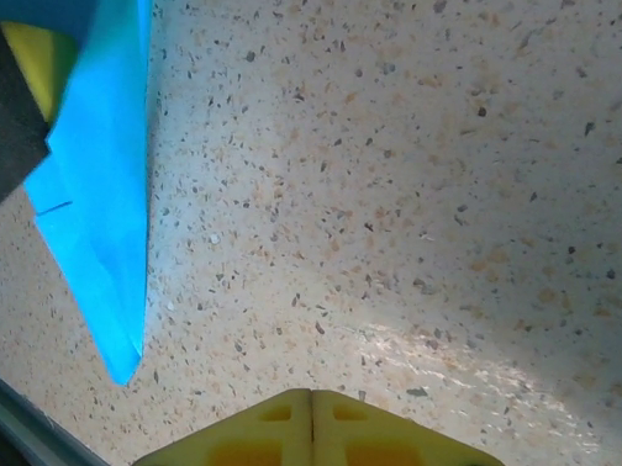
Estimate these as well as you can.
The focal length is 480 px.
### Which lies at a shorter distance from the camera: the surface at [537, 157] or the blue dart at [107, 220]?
Going with the surface at [537, 157].

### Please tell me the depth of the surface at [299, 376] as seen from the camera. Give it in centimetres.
I'd estimate 15.3cm.

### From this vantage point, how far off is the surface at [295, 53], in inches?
Around 5.5in.

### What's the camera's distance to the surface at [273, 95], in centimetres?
It's 14.8cm away.

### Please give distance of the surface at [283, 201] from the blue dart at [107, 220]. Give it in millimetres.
Around 80mm, point to point.

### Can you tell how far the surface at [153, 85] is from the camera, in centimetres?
Around 18.5cm.

